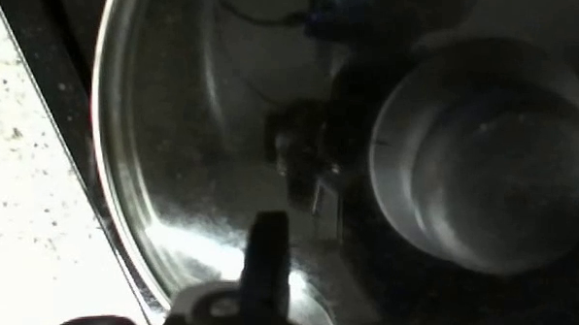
please estimate depth for point x=38, y=321
Estimated at 15.3 in.
From the camera, how far is the knob near x=504, y=180?
It's roughly 5.7 in from the lens.
Work out how far point x=572, y=310 is from the camera's viewpoint.
Approximately 9.0 in.
Report the depth value at point x=518, y=157.
About 5.6 in.
i need the depth for point x=78, y=301
About 15.1 in.
distance camera point x=28, y=197
14.3 in.
